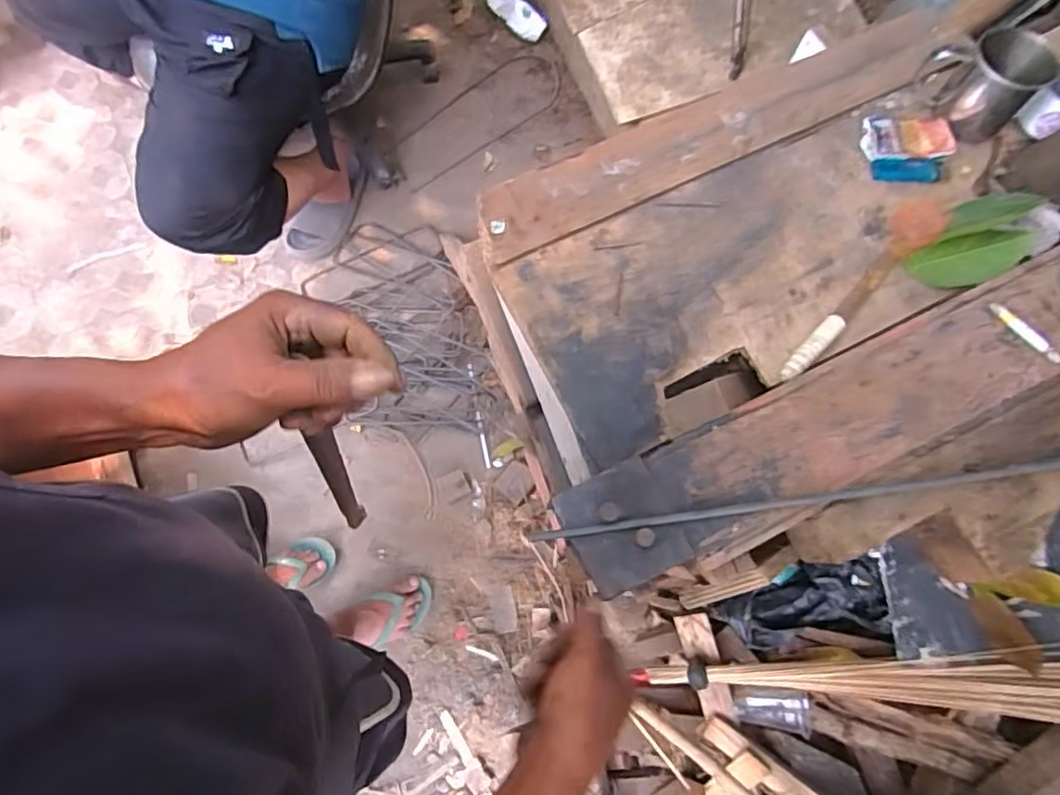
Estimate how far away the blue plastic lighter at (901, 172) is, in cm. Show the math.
Opposite edges: (869, 169), (944, 171)
Actual size ~ 8.2 cm
Size in the image = sqrt((944 - 869)**2 + (171 - 169)**2) = 75 px
Focal length ~ 620 px
Distance from the camera = focal length * actual size / size in the image = 620 * 8.2 / 75 = 67.8 cm
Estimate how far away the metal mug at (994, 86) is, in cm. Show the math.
Opposite edges: (939, 114), (1041, 37)
Actual size ~ 13.8 cm
Size in the image = sqrt((1041 - 939)**2 + (114 - 37)**2) = 128 px
Distance from the camera = focal length * actual size / size in the image = 620 * 13.8 / 128 = 66.8 cm
